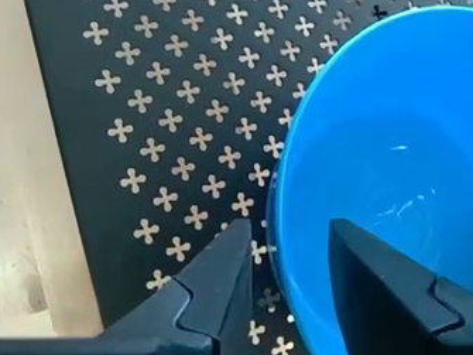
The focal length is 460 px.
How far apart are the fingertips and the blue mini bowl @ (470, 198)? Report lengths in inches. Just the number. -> 3.5
